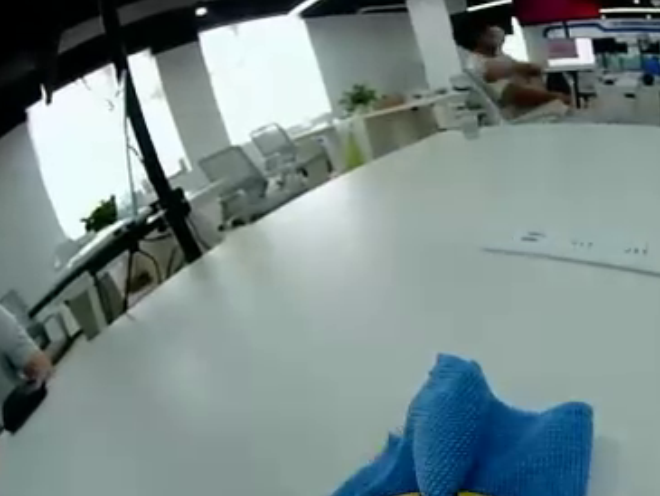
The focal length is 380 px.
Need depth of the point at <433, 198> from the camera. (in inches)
It's roughly 17.6 in from the lens.
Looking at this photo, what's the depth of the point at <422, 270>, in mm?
Maybe 289 mm.
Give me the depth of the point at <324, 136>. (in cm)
402.6 cm, roughly.
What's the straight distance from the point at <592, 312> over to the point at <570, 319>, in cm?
Roughly 1.5 cm.
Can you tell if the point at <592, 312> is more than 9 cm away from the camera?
yes
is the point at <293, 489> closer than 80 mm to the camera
no
